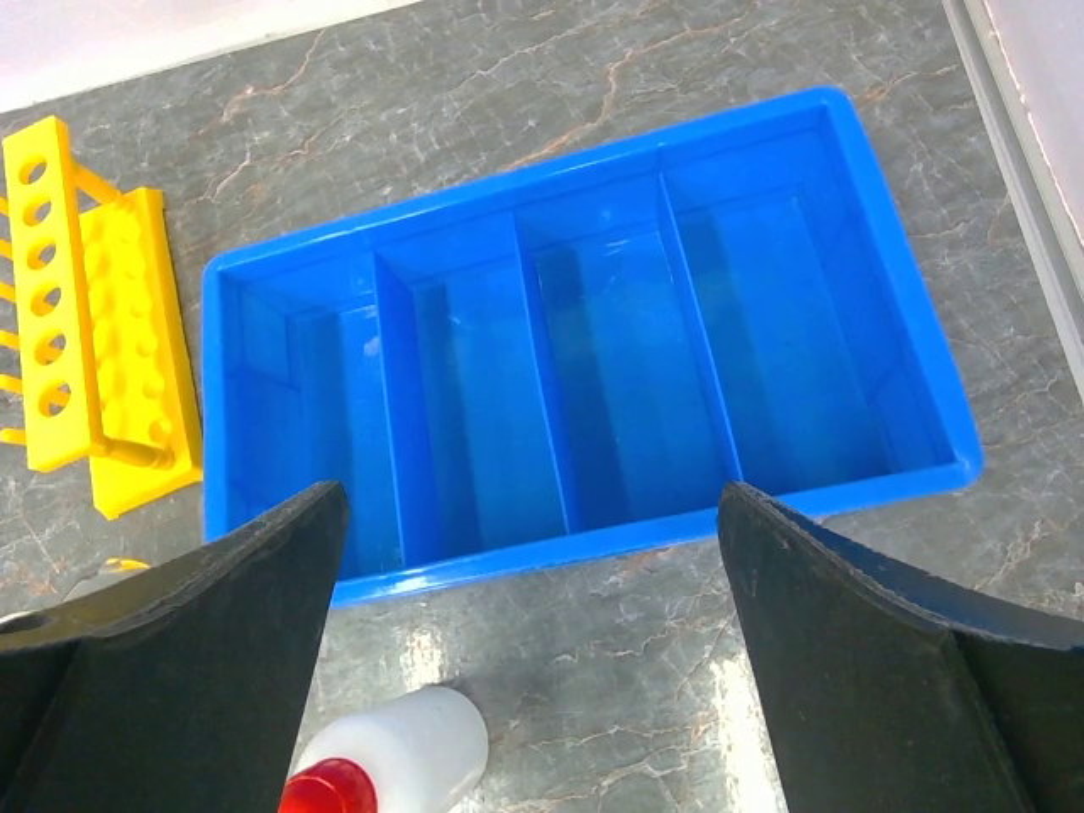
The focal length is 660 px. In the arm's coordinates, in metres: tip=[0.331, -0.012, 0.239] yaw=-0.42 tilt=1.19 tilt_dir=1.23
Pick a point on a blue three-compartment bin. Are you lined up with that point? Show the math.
Blue three-compartment bin: pixel (575, 553)
Going straight down, the gripper lands at: (604, 556)
Error right in the picture: about -0.012 m
Error up in the picture: about 0.002 m
Picture right, in the arm's axes = (cos(yaw), sin(yaw)) = (cos(-0.42), sin(-0.42)) = (0.913, -0.408)
Picture up, in the arm's axes = (-sin(yaw), cos(yaw)) = (0.408, 0.913)
Move = error right * picture right + error up * picture up = -0.012 * (0.913, -0.408) + 0.002 * (0.408, 0.913) = (-0.010, 0.007) m
New position = tip + move = (0.331, -0.012) + (-0.010, 0.007) = (0.321, -0.005) m
Length of the move = sqrt((-0.010)^2 + 0.007^2) = 0.012 m
Lined up (within 0.02 m)? 0.012 < 0.02, so yes
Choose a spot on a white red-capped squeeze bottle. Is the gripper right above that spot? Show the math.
White red-capped squeeze bottle: pixel (397, 752)
Going straight down, the gripper lands at: (604, 556)
Error right in the picture: about -0.084 m
Error up in the picture: about -0.075 m
Picture right, in the arm's axes = (cos(yaw), sin(yaw)) = (cos(-0.42), sin(-0.42)) = (0.913, -0.408)
Picture up, in the arm's axes = (-sin(yaw), cos(yaw)) = (0.408, 0.913)
Move = error right * picture right + error up * picture up = -0.084 * (0.913, -0.408) + (-0.075) * (0.408, 0.913) = (-0.107, -0.034) m
New position = tip + move = (0.331, -0.012) + (-0.107, -0.034) = (0.224, -0.046) m
Length of the move = sqrt((-0.107)^2 + (-0.034)^2) = 0.112 m
Lined up (within 0.02 m)? 0.112 >= 0.02, so no
